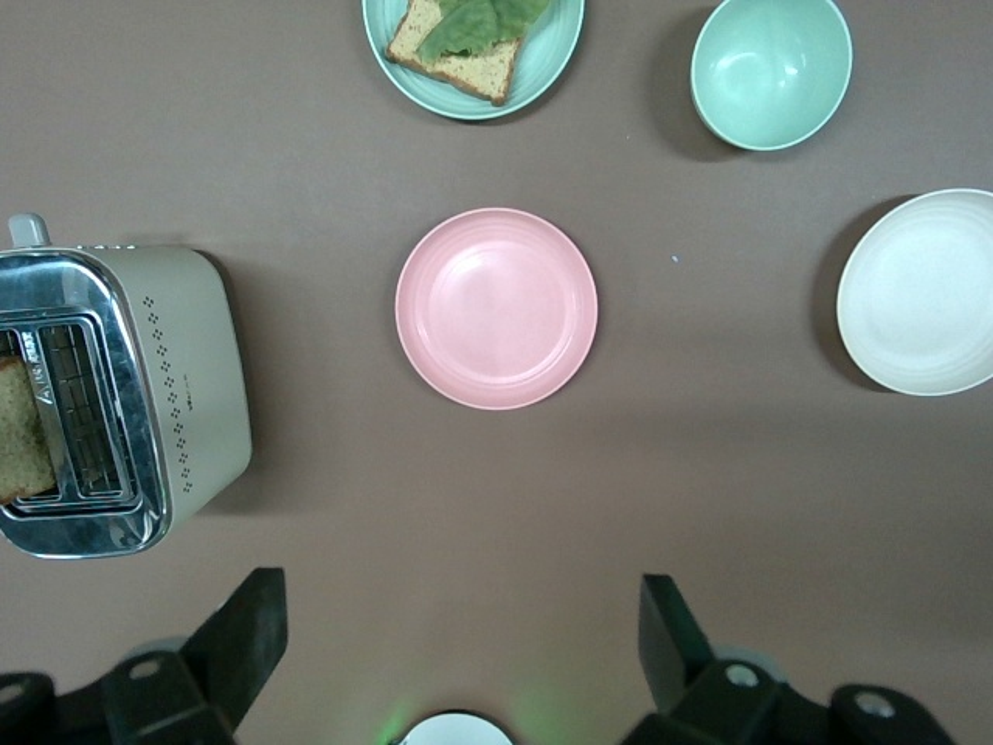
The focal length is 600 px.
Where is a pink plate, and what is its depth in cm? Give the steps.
Position in the image: (498, 291)
Opposite edges: (396, 308), (596, 308)
Size in pixels = 596 − 396 = 200 px
Real size ≈ 20.0 cm
Distance = focal length × real size ÷ size in pixels = 600 × 20.0 ÷ 200 = 60.0 cm
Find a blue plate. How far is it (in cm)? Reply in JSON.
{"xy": [553, 38], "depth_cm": 54.9}
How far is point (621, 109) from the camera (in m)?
0.57
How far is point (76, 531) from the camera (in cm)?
49.2
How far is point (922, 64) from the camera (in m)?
0.55
